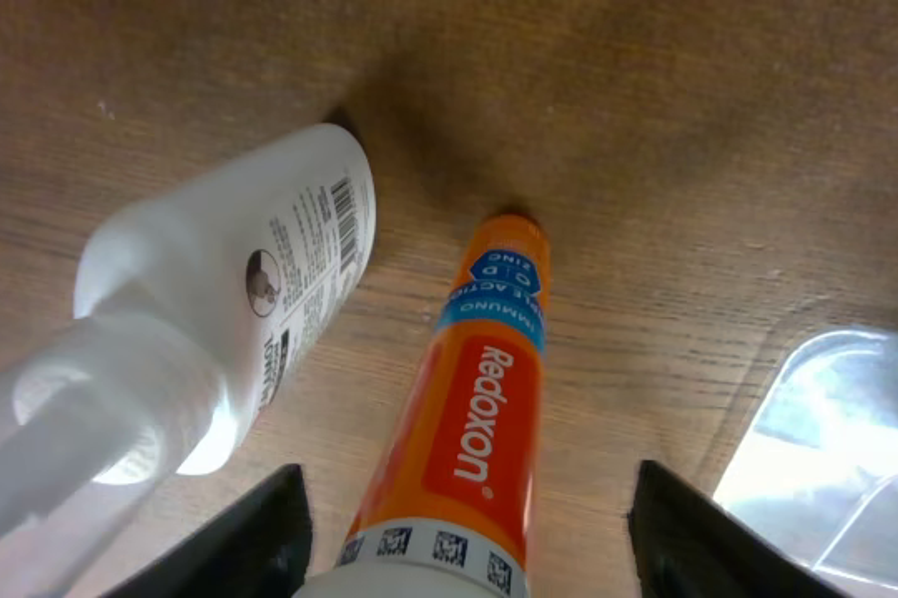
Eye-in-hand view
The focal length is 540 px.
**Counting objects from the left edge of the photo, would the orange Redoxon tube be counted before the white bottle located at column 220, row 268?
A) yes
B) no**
B

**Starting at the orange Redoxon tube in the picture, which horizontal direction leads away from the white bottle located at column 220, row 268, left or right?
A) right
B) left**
A

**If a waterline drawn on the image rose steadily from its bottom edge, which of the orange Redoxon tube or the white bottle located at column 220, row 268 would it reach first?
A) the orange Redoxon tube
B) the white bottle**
A

